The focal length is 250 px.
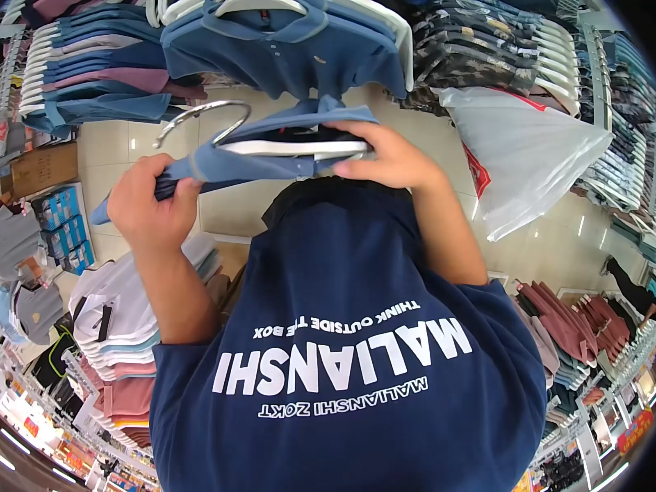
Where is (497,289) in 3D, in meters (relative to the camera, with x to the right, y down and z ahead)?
(0.258, 0.064, 0.318)

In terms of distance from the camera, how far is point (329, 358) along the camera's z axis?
0.198 m

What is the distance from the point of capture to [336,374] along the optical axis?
0.185 metres

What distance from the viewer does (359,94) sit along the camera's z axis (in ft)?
3.685

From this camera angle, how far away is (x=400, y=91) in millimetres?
501

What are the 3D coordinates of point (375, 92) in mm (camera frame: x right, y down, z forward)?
(260, -790, 1121)

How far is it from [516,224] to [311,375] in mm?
477

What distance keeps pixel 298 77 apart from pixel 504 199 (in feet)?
2.146

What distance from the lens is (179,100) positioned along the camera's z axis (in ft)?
2.533

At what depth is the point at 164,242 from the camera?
0.659 ft

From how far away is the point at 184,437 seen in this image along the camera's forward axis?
153 mm

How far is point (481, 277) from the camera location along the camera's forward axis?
33.5 centimetres

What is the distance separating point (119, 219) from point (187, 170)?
7.8cm

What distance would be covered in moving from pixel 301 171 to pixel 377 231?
15.1cm

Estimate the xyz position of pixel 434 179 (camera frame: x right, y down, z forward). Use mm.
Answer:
(138, -85, 297)

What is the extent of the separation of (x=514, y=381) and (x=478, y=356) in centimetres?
4.8

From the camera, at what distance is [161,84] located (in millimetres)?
454
